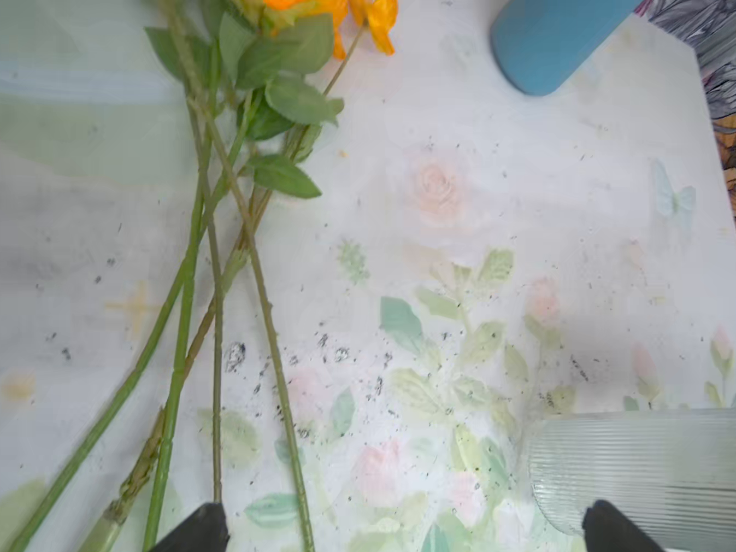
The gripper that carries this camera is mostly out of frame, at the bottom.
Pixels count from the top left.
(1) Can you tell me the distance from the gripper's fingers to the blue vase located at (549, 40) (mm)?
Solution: Approximately 421 mm.
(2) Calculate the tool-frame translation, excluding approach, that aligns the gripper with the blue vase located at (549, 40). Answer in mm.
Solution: Right by 143 mm, then up by 151 mm.
